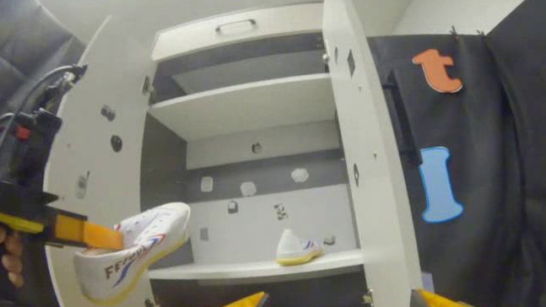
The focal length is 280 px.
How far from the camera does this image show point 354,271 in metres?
0.643

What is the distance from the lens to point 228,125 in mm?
852

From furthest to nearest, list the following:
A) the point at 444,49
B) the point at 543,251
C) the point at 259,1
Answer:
the point at 259,1
the point at 444,49
the point at 543,251

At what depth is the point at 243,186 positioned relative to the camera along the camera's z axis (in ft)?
2.756

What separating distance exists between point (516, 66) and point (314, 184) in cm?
111.0

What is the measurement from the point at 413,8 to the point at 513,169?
1.866 metres

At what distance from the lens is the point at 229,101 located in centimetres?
70.8

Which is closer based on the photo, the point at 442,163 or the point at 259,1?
the point at 442,163

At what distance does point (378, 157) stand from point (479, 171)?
87.8 cm

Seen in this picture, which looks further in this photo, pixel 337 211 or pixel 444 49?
pixel 444 49

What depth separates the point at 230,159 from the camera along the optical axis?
876mm

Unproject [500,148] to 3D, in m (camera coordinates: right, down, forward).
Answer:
(0.904, -0.056, 0.806)

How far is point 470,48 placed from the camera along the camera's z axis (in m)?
0.986

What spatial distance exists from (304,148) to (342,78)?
0.438 meters

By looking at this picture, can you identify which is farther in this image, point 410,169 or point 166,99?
point 410,169

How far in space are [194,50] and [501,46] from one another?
1.339m

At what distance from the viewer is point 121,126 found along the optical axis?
0.538m

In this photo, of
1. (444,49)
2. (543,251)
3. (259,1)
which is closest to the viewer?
(543,251)

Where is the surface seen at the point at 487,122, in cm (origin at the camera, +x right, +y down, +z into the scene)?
(87.2, -18.0, 85.6)

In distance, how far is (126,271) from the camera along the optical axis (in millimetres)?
236

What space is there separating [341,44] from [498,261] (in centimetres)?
106.9

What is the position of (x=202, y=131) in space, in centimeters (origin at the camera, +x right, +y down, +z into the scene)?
(-23.7, -8.3, 87.4)

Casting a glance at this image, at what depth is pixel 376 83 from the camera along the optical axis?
0.277 meters
